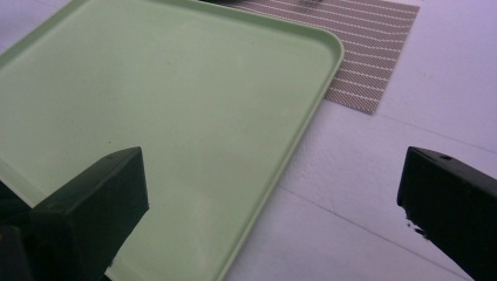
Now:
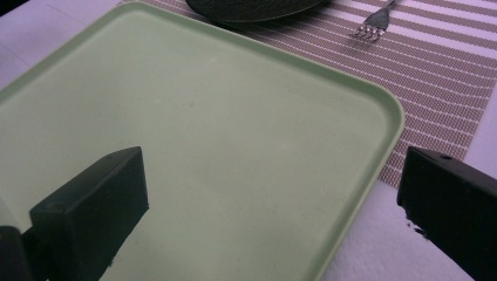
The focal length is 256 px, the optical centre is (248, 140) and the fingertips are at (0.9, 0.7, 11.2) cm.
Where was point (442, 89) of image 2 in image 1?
[373, 30]
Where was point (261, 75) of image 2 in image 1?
[227, 34]
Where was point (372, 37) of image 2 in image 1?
out of view
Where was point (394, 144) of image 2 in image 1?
[335, 73]
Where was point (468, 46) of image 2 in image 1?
out of view
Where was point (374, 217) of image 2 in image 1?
[325, 126]
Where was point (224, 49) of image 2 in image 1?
[192, 17]
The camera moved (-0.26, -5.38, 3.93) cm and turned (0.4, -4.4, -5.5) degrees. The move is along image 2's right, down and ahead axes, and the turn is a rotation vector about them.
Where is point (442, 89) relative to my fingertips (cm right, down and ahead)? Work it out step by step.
Same point in image 1: (373, 30)
Lens distortion: small
Without the rotation = (373, 30) rotated by (-0.4, 4.4, 5.5) degrees = (408, 41)
Disparity in y = 41 - 89 = -48 px
Pixels from centre = 41 - 140 = -99 px
Depth = (focal length × move down - pixels from centre × move ahead) / disparity = (256 × (-5.38) - (-99) × 3.93) / (-48) = (-1377.28 - (-389.07)) / (-48) = -988.21 / (-48) = 20.6 cm
Right of the camera ≈ 15.8 cm
Down from the camera ≈ -4.1 cm
Offset = (right, down, depth) - fingertips = (15.8, -4.1, 20.6) - (0.9, 0.7, 11.2) = (14.9, -4.8, 9.4) cm
If I closed now, would that point be between the fingertips? no
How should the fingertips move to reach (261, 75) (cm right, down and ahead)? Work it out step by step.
Same point in image 1: (227, 34)
Lens distortion: small
Without the rotation = (227, 34) rotated by (-0.4, 4.4, 5.5) degrees = (257, 36)
Disparity in y = 36 - 75 = -39 px
Pixels from centre = 36 - 140 = -104 px
Depth = (focal length × move down - pixels from centre × move ahead) / disparity = (256 × (-5.38) - (-104) × 3.93) / (-39) = (-1377.28 - (-408.72)) / (-39) = -968.56 / (-39) = 24.8 cm
Right of the camera = (x - centre x) × depth / focal length = (261 - 248) × 24.8 / 256 = 1.3 cm
Down from the camera = (y - centre y) × depth / focal length = (75 - 140) × 24.8 / 256 = -6.3 cm
Offset = (right, down, depth) - fingertips = (1.3, -6.3, 24.8) - (0.9, 0.7, 11.2) = (0.4, -7.0, 13.6) cm
If I closed now, would that point be between the fingertips? no
